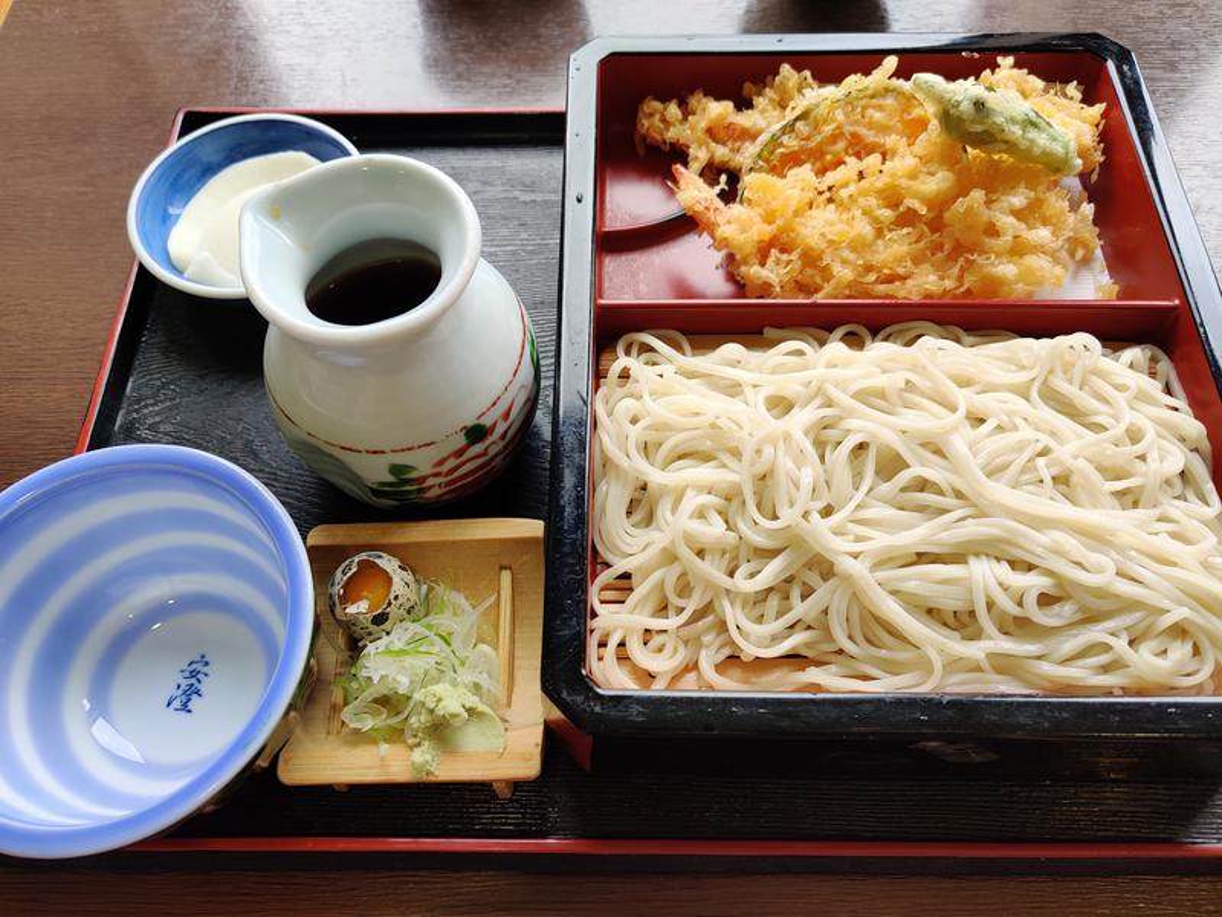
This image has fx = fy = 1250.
Judging by the image, how wide do you think the raw quail egg is, in cm? Return JSON.
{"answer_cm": 3}
For the blue and white ceramic bowl near column 200, row 168, is its width over 6.3 centimeters? Return JSON.
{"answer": true}
Measure the width of the bamboo condiment tray near column 500, row 625 from the image. Measure in cm. Return JSON.
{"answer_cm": 9}
What's the grasp width for the ceramic sauce pitcher, in cm? Return JSON.
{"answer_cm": 8}
